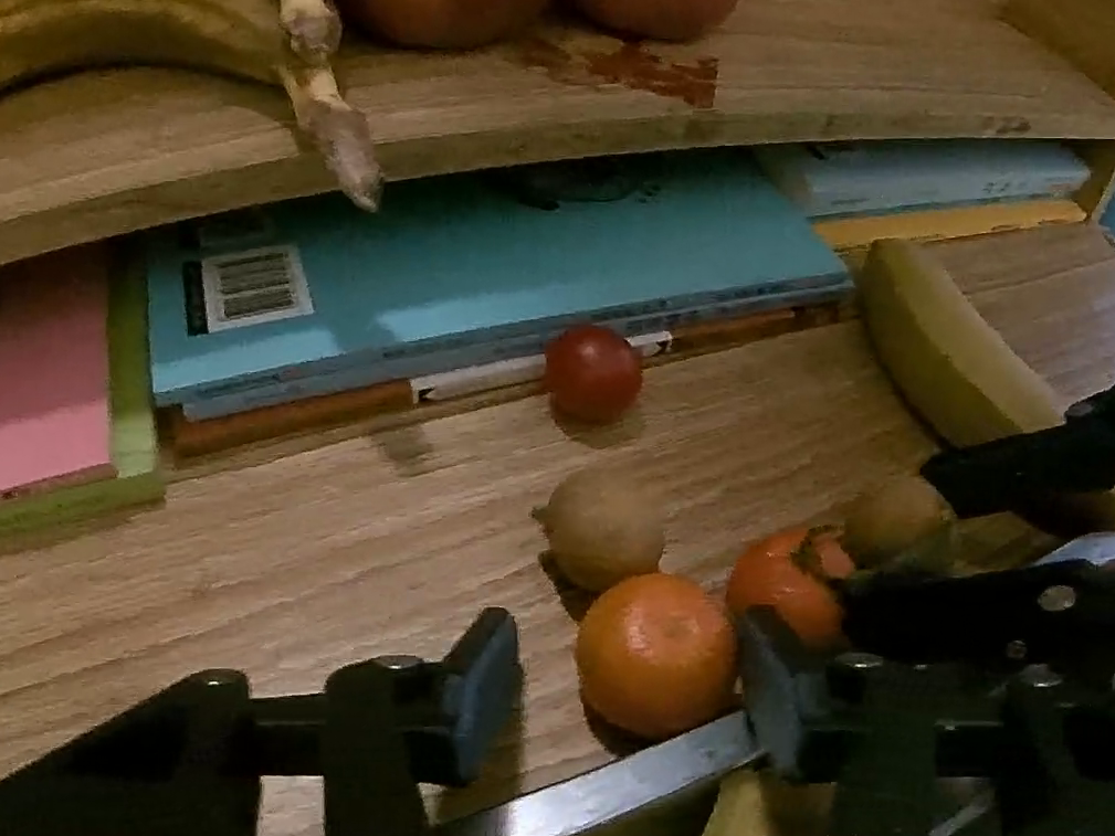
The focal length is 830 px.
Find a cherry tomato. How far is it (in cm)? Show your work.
Pixel: (591, 363)
Opposite edges: (593, 326), (593, 423)
Apparent size = 423 - 326 = 97 px
Real size: about 2.5 cm
Distance from the camera = focal length * real size / apparent size = 830 * 2.5 / 97 = 21.4 cm
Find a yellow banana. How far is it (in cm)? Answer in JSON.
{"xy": [136, 10], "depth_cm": 16.6}
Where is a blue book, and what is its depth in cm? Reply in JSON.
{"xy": [321, 294], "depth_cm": 20.2}
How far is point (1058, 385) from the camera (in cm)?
27.7
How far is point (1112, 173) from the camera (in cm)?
36.3
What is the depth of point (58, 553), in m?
0.159
